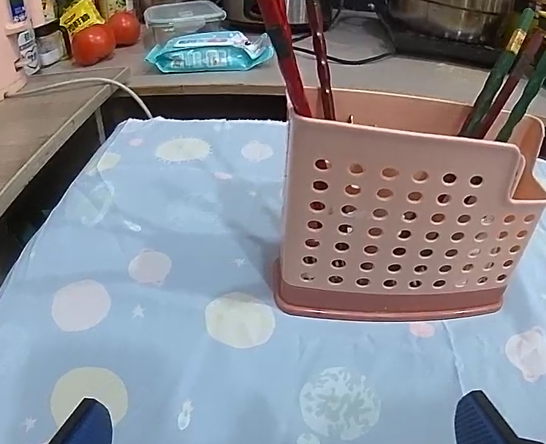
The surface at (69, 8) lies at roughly eighty-five centimetres from the camera.
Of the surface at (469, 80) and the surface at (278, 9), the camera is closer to the surface at (278, 9).
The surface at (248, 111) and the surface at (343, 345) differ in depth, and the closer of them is the surface at (343, 345).
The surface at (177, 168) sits forty-seven centimetres from the camera.
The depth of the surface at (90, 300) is thirty-two centimetres.
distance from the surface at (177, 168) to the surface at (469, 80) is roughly fifty-five centimetres
